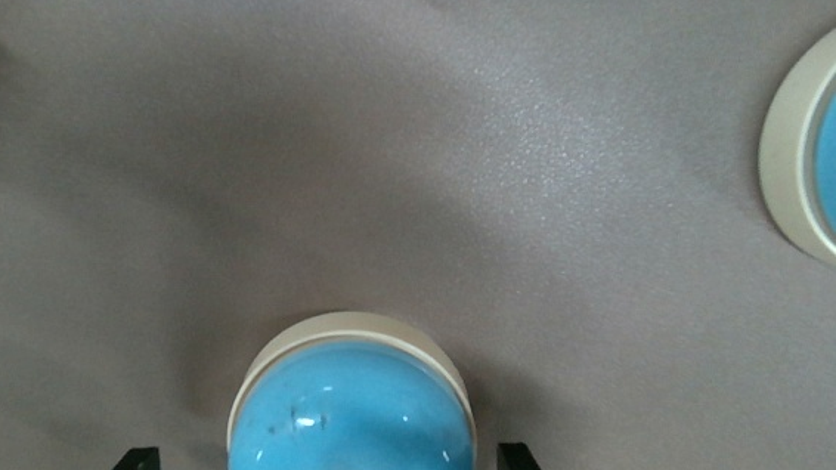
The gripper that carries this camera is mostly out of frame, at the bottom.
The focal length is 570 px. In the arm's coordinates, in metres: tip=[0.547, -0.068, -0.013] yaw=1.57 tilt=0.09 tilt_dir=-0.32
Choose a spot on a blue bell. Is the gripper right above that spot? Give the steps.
Blue bell: at (344, 453)
Where the gripper would land: (328, 455)
Gap right in the image ≈ 0.007 m
Gap up in the image ≈ 0.026 m
Image right, in the arm's axes = (cos(yaw), sin(yaw)) = (cos(1.57), sin(1.57)) = (0.001, 1.000)
Image up, in the arm's axes = (-sin(yaw), cos(yaw)) = (-1.000, 0.001)
Move = gap right · image right + gap up · image up = 0.007 · (0.001, 1.000) + 0.026 · (-1.000, 0.001) = (-0.026, 0.007) m
Target = tip + move = (0.547, -0.068) + (-0.026, 0.007) = (0.521, -0.061) m
Length of the move = √((-0.026)² + 0.007²) = 0.027 m
Lined up (within 0.02 m)? 0.027 ≥ 0.02, so no
